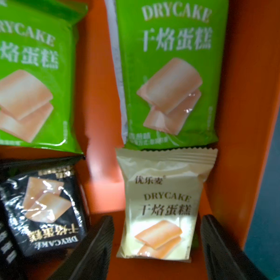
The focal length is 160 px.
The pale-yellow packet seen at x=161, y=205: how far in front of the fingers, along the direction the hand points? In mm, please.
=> Along the gripper's pointing direction, the pale-yellow packet seen at x=161, y=205 lies ahead of the fingertips by 5 millimetres.
